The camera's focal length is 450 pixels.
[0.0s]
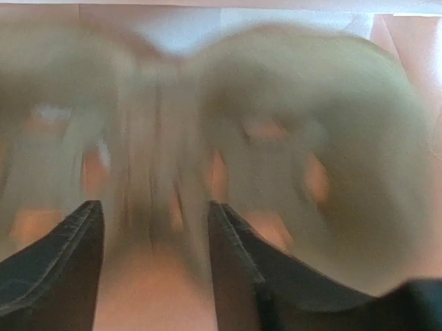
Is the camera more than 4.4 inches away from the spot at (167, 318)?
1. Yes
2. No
1

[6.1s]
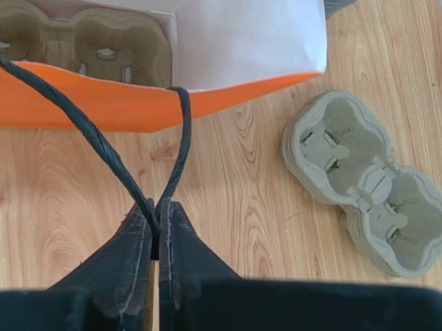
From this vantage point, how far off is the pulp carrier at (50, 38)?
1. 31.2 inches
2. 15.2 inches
2

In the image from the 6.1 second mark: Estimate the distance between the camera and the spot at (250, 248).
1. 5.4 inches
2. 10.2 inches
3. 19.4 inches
3

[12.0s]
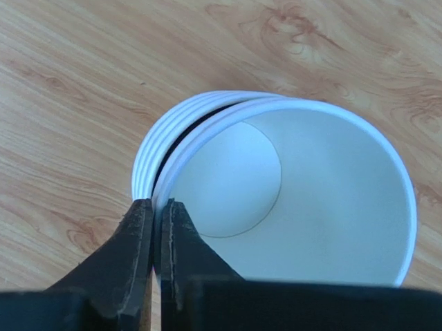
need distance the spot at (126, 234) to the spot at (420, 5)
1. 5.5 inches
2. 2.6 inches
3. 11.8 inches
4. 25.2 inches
3

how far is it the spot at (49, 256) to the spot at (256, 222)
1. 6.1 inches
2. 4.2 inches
1

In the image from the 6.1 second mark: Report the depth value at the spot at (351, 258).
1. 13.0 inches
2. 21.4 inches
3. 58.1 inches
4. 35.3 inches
2

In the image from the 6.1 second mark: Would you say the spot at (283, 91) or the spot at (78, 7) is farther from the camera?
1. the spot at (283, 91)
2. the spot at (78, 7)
1

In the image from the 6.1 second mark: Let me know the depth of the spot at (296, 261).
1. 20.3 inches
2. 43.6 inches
1

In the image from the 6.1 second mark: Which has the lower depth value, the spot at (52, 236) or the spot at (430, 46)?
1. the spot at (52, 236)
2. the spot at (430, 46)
1

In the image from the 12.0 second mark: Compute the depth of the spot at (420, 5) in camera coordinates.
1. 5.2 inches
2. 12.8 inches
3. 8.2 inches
2

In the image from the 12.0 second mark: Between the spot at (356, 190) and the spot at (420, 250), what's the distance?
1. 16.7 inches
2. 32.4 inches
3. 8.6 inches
3

